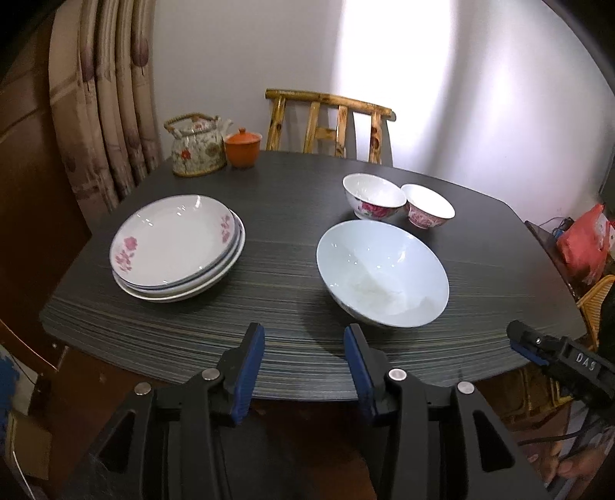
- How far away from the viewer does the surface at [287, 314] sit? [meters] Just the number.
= 0.247
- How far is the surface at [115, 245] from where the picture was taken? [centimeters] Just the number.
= 22.4
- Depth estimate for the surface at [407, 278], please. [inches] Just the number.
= 10.9
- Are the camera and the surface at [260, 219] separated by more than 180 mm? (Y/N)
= Y
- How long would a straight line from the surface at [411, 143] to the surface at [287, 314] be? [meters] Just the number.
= 0.773
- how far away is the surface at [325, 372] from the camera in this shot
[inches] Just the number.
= 8.1
